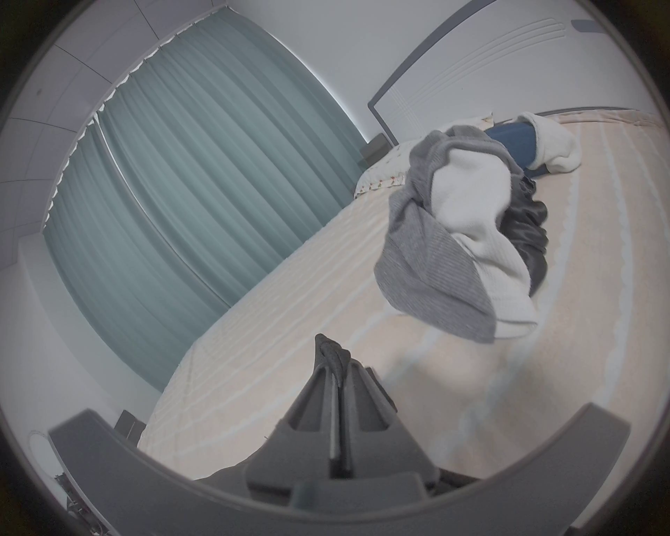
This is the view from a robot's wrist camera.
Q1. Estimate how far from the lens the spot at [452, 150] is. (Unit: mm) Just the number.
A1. 134

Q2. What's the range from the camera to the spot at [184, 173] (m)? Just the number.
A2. 0.997

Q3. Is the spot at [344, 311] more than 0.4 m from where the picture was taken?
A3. No

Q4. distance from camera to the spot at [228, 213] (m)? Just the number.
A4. 1.161

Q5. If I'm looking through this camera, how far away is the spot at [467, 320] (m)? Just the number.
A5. 0.125

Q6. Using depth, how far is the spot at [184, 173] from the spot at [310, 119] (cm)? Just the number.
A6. 104.6

